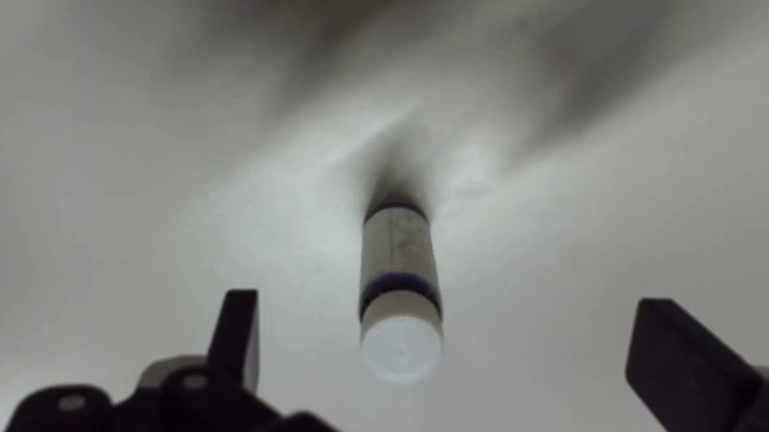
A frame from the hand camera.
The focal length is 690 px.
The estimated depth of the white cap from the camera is 177 millimetres.
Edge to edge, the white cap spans 21 millimetres.
